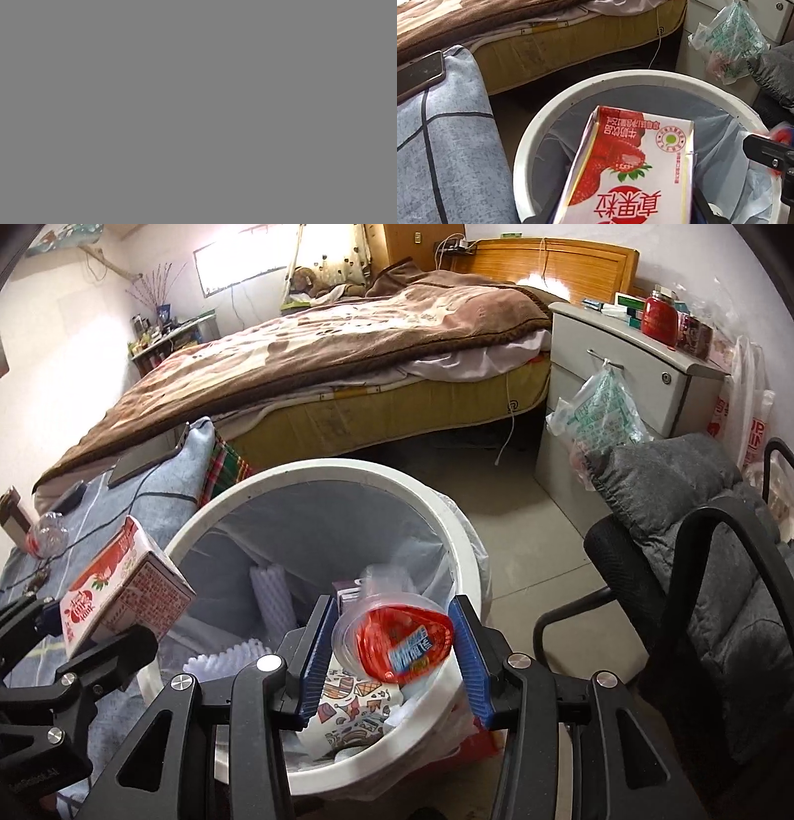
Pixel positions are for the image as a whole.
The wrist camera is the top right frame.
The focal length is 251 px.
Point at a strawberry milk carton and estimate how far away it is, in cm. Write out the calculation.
Position in the image: (628, 182)
Opposite edges: (567, 181), (690, 202)
Size in pixels = √((690 − 567)² + (202 − 181)²) = 125 px
Actual size ≈ 5.0 cm
Depth = focal length × actual size / size in pixels = 251 × 5.0 / 125 = 10.0 cm
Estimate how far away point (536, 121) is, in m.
0.221
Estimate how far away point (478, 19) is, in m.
0.538
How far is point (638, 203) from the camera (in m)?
0.093
